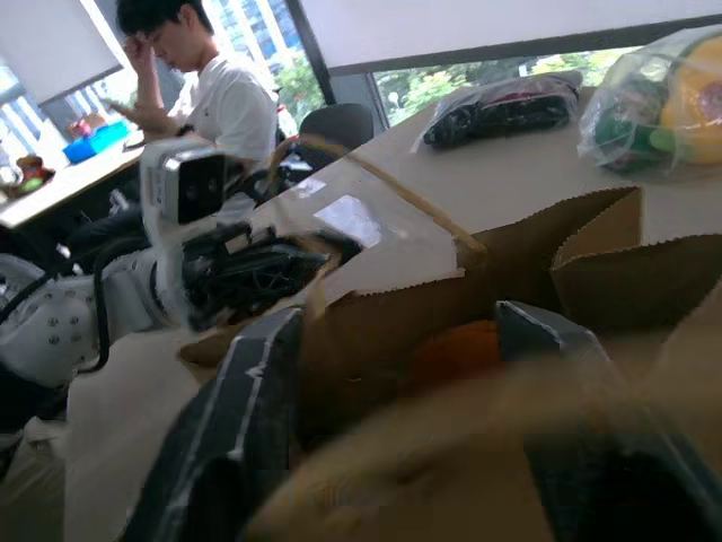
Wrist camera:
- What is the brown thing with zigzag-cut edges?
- It is an open paper bag.
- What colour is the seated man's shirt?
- White
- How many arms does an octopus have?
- An octopus has eight arms.
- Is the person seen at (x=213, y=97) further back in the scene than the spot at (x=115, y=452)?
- Yep
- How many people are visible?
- One
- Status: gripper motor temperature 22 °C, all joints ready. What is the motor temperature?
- 22 °C
